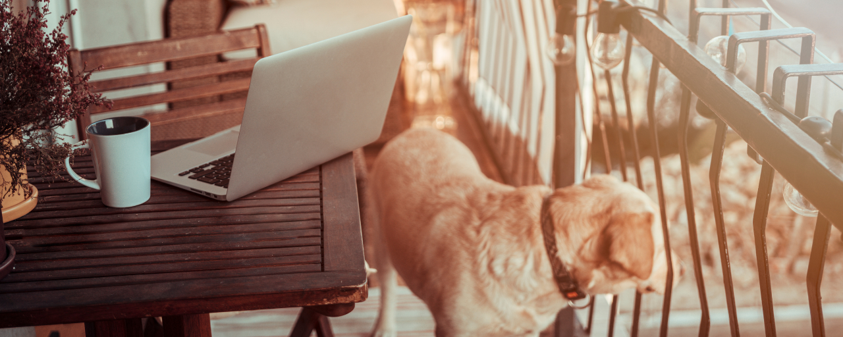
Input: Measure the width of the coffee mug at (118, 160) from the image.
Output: Close to 9.9 cm.
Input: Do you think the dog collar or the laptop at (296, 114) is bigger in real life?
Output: It'd be the laptop.
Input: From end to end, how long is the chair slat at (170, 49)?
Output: I'd put the chair slat at (170, 49) at 33.0 cm.
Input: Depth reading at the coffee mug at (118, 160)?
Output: Approximately 78.8 cm.
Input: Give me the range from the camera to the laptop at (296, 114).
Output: About 81.4 cm.
